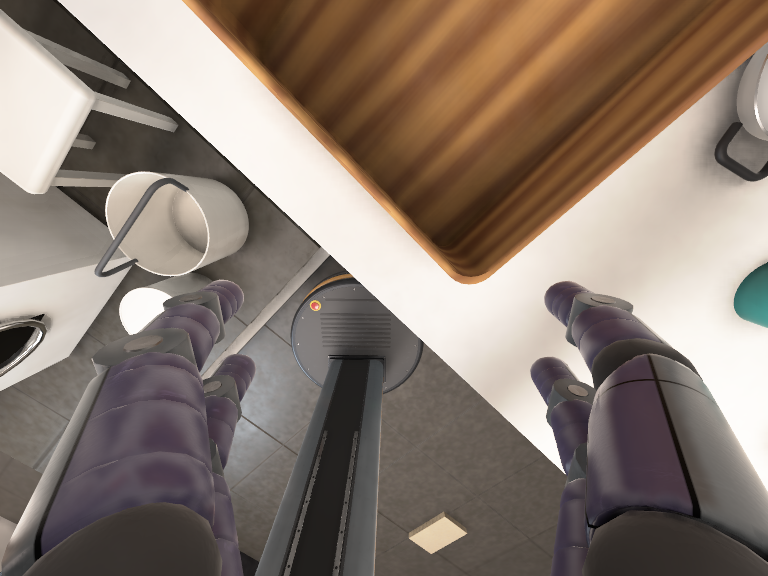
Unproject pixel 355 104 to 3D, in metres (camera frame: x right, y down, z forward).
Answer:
(-0.034, -0.222, 0.334)

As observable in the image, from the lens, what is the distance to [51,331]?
43.41 inches

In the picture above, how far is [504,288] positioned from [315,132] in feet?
1.086

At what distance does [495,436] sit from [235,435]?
162.6cm

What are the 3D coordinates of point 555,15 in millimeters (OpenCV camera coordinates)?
(188, -298, 302)

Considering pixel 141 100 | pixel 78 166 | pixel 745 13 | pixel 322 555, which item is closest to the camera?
pixel 745 13

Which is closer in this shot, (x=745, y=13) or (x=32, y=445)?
(x=745, y=13)

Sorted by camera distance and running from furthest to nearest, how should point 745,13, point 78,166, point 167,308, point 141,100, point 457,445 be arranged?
1. point 457,445
2. point 78,166
3. point 141,100
4. point 745,13
5. point 167,308

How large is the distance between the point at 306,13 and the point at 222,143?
178 mm

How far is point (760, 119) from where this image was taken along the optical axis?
0.331m

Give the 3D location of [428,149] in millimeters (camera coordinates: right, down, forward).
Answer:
(56, -175, 348)

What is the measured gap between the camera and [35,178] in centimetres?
76.8

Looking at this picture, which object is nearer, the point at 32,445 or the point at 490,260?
the point at 490,260

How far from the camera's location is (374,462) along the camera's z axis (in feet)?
2.510

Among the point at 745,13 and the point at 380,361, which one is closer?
the point at 745,13

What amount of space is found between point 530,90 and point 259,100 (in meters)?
0.327

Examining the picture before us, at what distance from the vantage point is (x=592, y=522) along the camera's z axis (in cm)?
4.4

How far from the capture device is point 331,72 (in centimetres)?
32.4

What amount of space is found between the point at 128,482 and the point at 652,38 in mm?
525

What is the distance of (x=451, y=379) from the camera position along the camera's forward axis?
1569 mm

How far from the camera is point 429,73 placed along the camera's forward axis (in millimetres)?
322

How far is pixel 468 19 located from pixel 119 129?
4.486 feet

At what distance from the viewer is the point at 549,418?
13.1 cm
